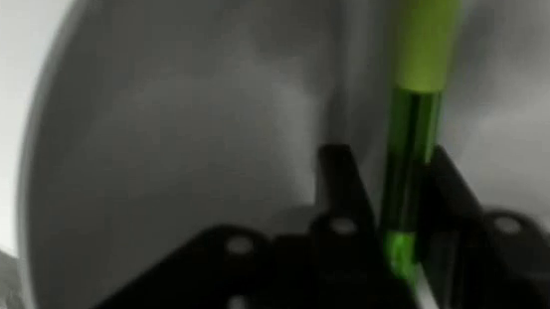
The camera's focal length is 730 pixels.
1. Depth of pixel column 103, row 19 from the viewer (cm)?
It's roughly 10.2 cm from the lens.
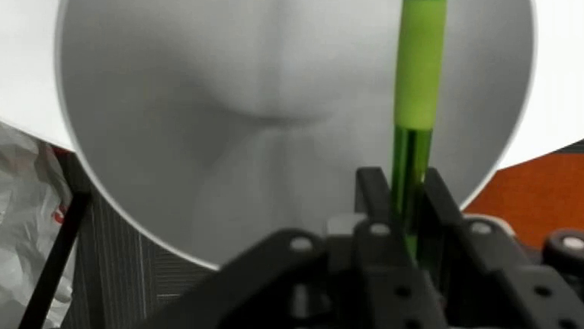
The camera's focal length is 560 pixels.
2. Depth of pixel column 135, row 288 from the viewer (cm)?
It's roughly 123.5 cm from the lens.
